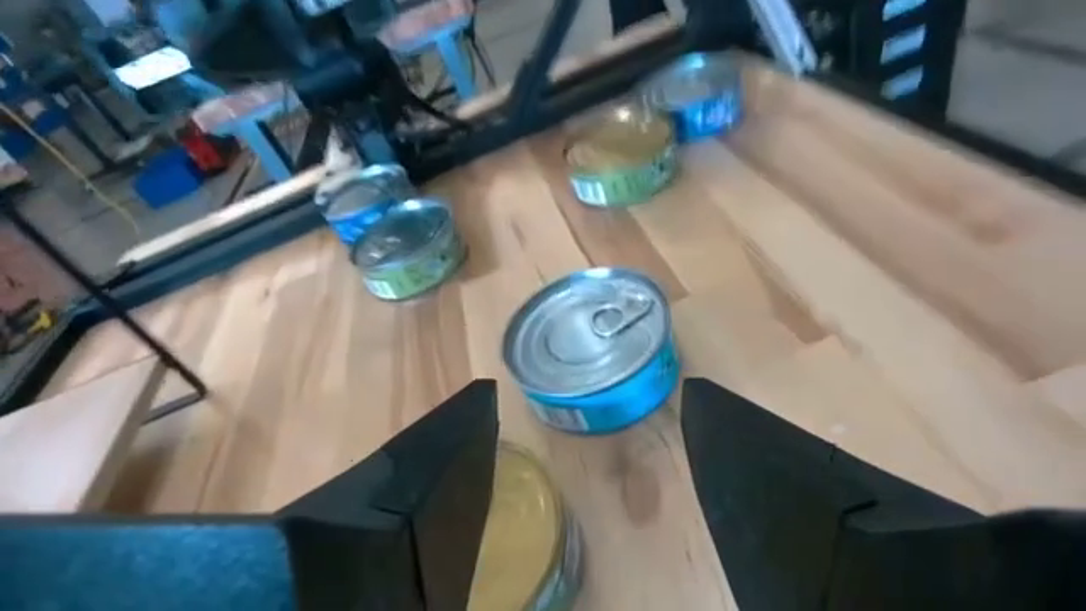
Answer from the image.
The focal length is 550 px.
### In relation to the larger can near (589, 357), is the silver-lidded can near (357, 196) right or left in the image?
left

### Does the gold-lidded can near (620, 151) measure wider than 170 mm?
no

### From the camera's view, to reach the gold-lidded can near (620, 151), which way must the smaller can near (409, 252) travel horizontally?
right

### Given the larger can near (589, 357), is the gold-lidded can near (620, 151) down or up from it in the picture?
up

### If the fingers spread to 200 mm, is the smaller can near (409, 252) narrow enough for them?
yes

